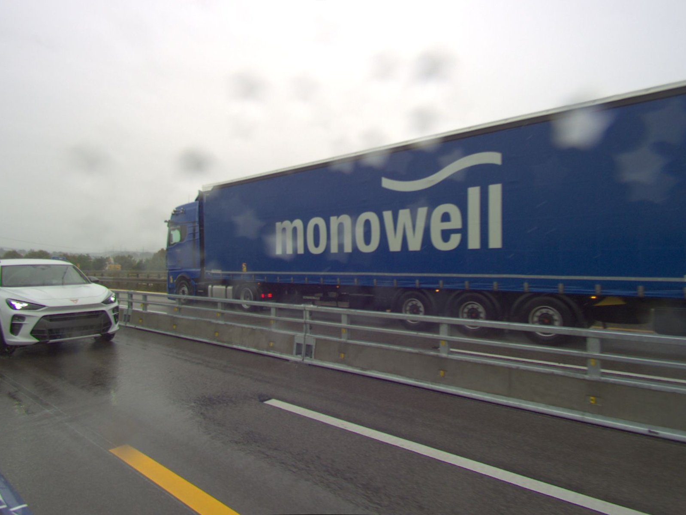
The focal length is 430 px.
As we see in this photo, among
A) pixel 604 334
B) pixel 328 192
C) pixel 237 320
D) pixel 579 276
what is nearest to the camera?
pixel 604 334

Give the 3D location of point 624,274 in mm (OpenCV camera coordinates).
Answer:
(4347, 244, 6827)

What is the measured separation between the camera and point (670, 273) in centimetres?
652

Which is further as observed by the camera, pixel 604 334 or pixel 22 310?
pixel 22 310

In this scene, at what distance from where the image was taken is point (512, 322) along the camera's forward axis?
446 centimetres

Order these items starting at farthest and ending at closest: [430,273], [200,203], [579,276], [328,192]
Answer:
[200,203] → [328,192] → [430,273] → [579,276]

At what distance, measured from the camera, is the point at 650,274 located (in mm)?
6639

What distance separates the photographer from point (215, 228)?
1380 centimetres

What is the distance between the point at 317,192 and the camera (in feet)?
35.4

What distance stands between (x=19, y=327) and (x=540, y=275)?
9.24 metres

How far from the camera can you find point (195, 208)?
568 inches

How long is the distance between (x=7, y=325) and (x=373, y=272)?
280 inches

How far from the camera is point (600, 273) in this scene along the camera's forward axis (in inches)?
276

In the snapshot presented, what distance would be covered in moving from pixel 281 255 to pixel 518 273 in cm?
618

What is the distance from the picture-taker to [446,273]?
868cm

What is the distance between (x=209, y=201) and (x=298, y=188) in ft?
14.9

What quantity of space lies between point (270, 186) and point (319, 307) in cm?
664

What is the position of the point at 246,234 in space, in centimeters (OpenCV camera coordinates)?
(-291, -67, 1273)

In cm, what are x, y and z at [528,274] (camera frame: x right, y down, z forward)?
(325, 30, 770)

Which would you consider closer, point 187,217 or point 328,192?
point 328,192

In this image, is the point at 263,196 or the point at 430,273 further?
the point at 263,196

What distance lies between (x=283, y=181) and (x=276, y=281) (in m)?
2.66

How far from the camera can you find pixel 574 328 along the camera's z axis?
4116mm
